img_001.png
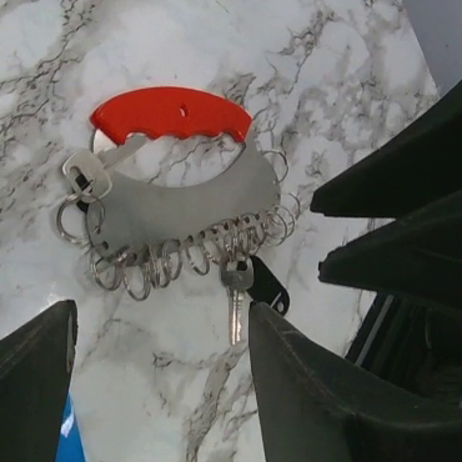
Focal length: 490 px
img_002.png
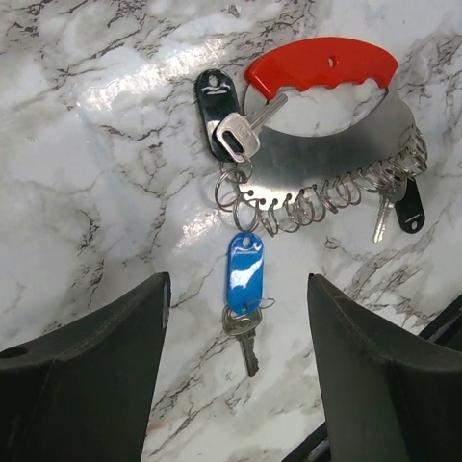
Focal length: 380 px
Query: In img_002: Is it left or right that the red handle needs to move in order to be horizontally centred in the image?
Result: Left
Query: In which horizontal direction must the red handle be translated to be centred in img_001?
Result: Right
